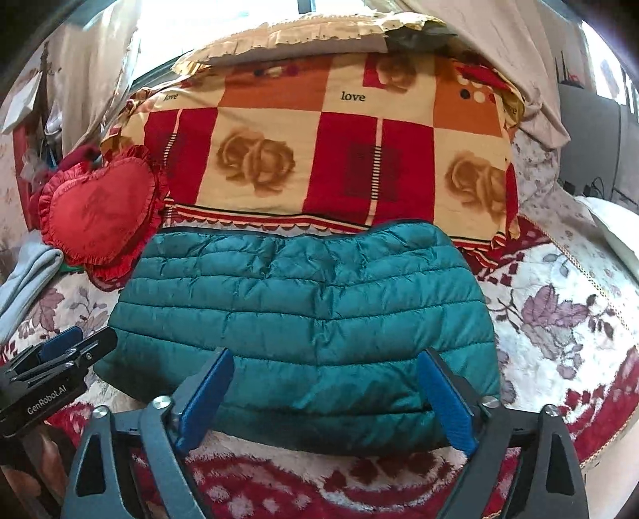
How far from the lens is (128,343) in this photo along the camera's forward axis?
20.3cm

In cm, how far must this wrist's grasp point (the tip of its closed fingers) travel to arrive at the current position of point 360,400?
6.8

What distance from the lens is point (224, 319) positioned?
0.20m

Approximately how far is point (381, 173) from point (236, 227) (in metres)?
0.34

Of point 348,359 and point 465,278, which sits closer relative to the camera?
point 348,359

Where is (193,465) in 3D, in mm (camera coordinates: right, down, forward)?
(-129, 185, 172)

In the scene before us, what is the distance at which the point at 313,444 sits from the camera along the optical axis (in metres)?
0.16

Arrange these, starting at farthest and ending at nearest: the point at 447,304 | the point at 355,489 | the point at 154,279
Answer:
the point at 154,279 → the point at 447,304 → the point at 355,489

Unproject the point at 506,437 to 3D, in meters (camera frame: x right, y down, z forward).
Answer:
(0.057, 0.048, 0.048)

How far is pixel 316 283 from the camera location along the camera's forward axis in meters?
0.23

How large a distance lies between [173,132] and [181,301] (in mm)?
555

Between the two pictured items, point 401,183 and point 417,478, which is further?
point 401,183

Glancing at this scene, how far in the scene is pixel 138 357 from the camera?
0.627ft

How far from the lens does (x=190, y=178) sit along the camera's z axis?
0.51m

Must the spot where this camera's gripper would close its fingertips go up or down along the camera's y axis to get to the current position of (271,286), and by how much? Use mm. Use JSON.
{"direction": "up", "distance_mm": 33}

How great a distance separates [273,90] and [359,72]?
8.16 inches

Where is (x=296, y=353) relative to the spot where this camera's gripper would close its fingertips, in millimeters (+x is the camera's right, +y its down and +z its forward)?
(-21, 19, 59)

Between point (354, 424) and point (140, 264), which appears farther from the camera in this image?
point (140, 264)

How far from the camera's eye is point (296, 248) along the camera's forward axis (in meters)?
0.28

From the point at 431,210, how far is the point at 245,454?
1.727 ft

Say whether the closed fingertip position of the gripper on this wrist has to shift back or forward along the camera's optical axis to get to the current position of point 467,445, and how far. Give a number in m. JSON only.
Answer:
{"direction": "back", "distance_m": 0.071}

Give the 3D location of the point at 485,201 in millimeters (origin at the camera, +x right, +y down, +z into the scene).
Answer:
(371, -185, 444)

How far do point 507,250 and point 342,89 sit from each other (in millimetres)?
504

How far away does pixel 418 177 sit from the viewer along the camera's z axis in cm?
47.3

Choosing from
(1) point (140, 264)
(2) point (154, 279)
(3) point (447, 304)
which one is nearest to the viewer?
(3) point (447, 304)

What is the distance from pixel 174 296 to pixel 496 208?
2.053 feet

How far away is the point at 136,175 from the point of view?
48.6 cm
